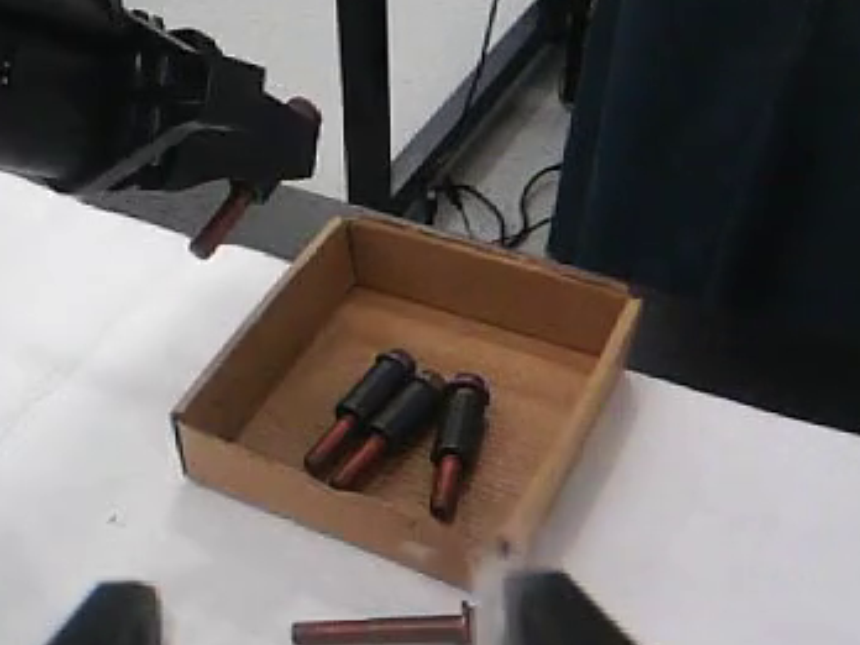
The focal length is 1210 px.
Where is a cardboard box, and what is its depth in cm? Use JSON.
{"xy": [376, 285], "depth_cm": 60.9}
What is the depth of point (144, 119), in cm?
39.2
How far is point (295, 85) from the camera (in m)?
2.136
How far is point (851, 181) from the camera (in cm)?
108.1
